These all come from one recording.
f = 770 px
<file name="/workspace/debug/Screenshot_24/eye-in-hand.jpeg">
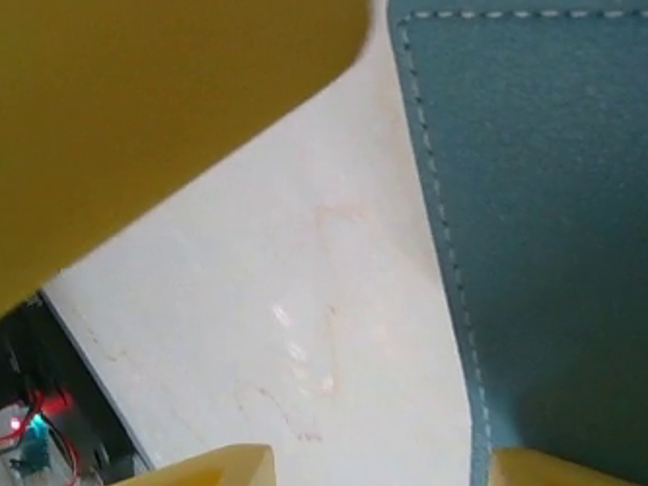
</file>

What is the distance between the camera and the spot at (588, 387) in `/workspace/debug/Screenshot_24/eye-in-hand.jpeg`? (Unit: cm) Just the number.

7.9

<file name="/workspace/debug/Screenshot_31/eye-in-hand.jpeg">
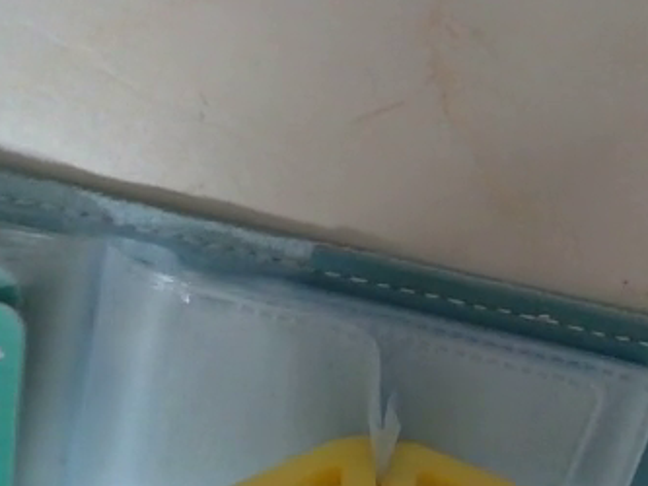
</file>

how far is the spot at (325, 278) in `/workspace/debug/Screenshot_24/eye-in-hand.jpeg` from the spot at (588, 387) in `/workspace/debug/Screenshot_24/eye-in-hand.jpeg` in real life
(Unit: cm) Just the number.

5.9

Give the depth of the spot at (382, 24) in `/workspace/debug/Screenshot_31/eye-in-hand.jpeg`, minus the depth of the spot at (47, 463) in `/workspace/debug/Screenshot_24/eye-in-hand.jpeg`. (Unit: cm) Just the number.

-29.5

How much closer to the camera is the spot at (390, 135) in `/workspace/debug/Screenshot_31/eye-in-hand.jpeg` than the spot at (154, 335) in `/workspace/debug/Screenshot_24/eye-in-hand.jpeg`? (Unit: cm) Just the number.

13.3

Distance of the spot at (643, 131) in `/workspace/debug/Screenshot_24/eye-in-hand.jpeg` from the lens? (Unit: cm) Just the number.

6.2

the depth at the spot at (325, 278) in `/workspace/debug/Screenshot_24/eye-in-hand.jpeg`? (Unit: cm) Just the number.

13.0

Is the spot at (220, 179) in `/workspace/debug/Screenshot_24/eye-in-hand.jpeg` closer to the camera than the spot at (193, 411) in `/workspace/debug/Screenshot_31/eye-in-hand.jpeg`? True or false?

False.

